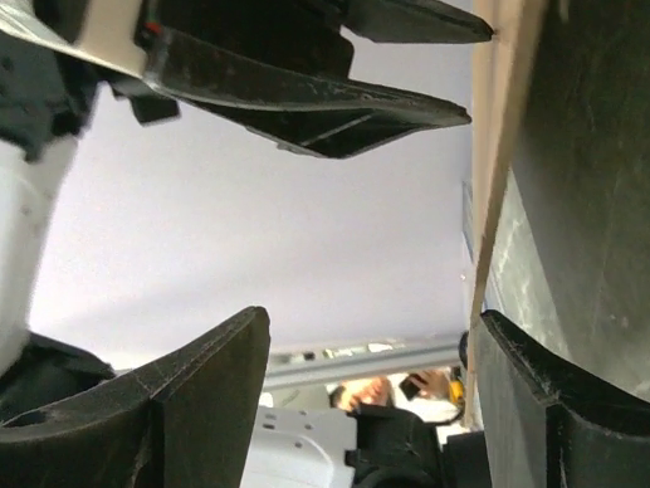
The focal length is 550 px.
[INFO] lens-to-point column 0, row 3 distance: 7.0 inches
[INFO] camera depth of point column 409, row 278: 28.1 inches
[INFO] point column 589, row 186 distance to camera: 9.0 inches
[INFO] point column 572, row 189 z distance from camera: 9.8 inches
